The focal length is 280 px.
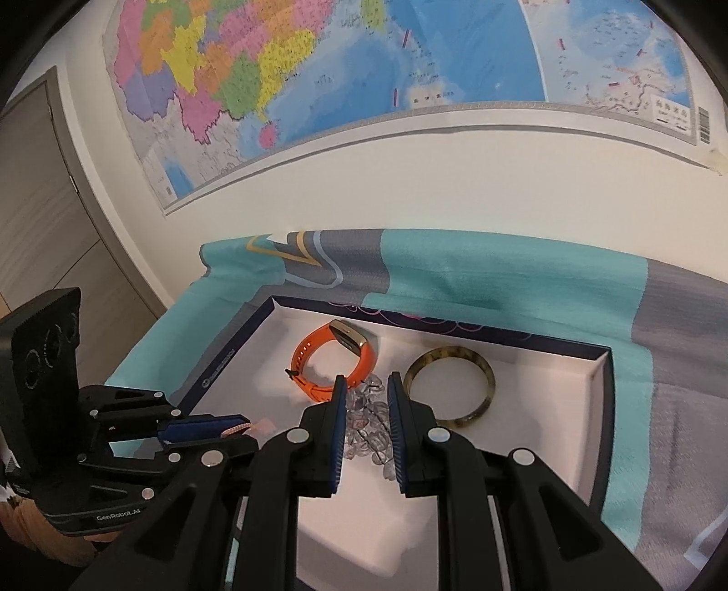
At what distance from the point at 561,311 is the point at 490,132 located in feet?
0.518

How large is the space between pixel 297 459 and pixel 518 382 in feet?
0.490

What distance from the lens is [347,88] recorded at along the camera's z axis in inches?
7.14

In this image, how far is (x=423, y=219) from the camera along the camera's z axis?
24.8 cm

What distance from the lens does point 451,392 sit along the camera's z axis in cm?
17.4

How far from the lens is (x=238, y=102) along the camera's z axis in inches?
9.13

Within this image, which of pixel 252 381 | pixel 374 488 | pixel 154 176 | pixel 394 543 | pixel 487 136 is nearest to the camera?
pixel 394 543

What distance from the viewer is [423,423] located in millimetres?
86

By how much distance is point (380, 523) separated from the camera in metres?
0.125

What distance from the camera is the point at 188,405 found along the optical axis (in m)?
0.204

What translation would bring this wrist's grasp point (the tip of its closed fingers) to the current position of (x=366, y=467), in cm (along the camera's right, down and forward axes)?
(0.0, 5.8, 2.4)

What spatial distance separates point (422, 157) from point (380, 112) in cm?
5.4

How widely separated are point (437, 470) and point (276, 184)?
34.2 centimetres

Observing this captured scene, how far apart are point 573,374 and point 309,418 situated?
0.167m

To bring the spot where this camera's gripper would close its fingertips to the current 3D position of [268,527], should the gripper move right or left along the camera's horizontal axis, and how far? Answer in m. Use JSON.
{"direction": "left", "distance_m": 0.022}

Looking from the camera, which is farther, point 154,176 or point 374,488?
point 154,176

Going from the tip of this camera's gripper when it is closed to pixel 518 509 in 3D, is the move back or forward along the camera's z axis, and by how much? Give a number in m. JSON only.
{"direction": "back", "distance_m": 0.078}

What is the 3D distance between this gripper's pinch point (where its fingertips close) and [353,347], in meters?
0.084

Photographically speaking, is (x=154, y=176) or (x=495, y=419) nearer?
(x=495, y=419)

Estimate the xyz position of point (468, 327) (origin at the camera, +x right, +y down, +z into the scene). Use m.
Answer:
(0.068, 0.009, 0.175)

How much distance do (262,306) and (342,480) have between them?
0.186 metres

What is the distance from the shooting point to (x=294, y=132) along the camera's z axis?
0.240 metres

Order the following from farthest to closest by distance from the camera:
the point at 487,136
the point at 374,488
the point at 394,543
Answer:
the point at 487,136, the point at 374,488, the point at 394,543

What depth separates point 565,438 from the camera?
0.122 metres

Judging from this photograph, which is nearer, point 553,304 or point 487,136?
point 487,136

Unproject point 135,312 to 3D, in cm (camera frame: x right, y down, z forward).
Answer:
(-113.9, -1.2, 103.6)

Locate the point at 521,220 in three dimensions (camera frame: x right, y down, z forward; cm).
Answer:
(12.9, -7.8, 19.5)
